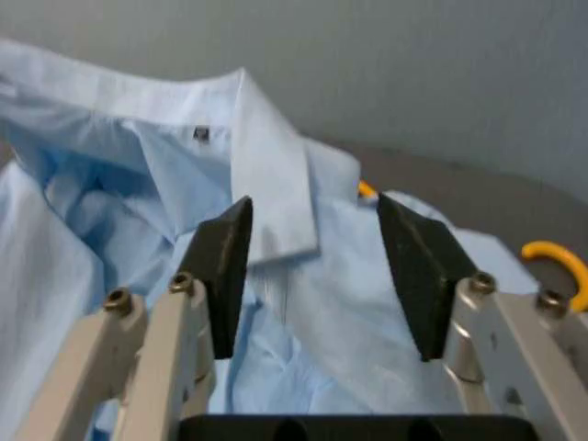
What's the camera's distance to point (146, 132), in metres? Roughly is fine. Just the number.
0.28
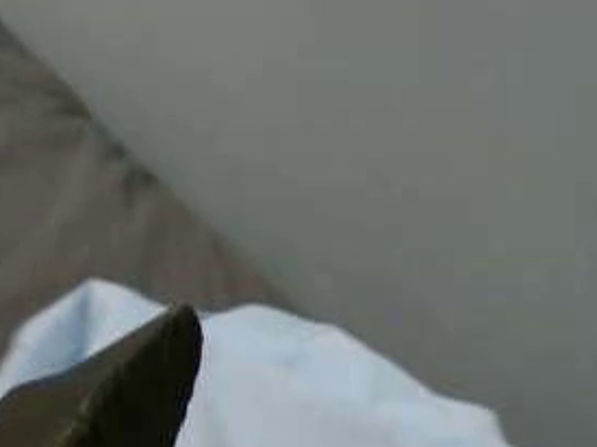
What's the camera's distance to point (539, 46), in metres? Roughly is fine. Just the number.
0.52
